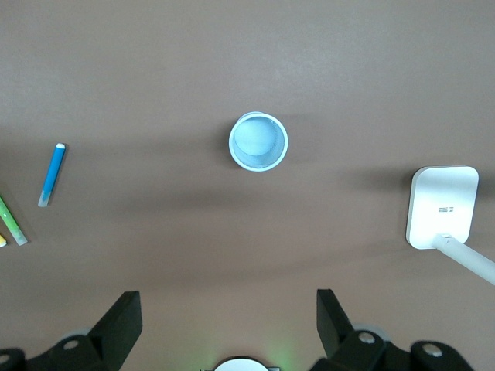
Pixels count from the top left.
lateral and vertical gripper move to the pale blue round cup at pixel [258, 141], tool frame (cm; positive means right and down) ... 3.2, -9.8
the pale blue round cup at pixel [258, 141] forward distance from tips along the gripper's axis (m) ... 0.397
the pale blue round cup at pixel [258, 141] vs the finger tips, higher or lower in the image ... higher
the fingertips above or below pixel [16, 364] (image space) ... above
